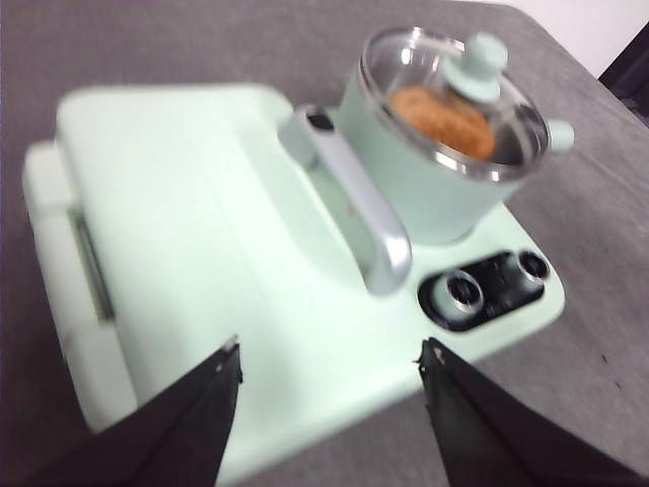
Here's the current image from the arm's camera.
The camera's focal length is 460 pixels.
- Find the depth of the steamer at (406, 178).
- around 0.316 m
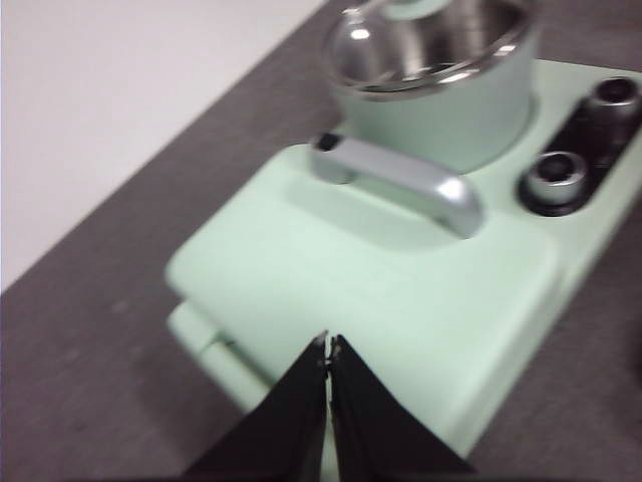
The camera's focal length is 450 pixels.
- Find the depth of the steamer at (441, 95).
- around 0.303 m
